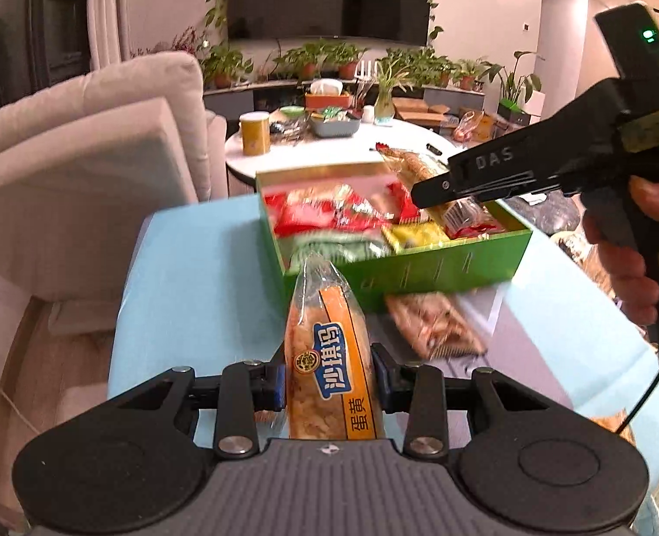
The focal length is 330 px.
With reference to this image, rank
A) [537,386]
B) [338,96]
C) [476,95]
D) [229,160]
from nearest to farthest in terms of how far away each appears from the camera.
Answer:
[537,386], [229,160], [338,96], [476,95]

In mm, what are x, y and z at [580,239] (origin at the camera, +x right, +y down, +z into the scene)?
(535, -63, 544)

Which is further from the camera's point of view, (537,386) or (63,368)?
(63,368)

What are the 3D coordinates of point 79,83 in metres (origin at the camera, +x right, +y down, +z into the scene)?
(-0.393, -0.294, 0.337)

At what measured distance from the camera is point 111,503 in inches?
1.38

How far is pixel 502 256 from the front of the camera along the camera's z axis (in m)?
0.312

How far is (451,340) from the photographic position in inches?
10.29

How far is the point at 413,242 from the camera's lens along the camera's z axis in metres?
0.337

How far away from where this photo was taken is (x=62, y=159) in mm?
304

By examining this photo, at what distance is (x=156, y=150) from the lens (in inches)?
14.32

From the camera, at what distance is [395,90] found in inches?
87.50

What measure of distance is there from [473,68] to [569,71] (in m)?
1.800

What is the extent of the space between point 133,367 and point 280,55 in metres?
2.426

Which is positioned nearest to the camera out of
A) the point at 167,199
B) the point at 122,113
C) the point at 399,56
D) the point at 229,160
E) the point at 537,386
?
the point at 537,386

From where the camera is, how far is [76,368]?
2.395 feet

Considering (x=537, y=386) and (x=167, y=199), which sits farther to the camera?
(x=167, y=199)

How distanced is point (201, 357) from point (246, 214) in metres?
0.233

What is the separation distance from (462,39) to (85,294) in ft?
10.304

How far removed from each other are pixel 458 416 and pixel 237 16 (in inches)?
98.51

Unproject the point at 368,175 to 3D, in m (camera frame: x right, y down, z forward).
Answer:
(0.053, -0.127, 0.435)

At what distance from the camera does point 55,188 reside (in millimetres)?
334

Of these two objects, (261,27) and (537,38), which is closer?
(261,27)

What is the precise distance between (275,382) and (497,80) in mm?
3292
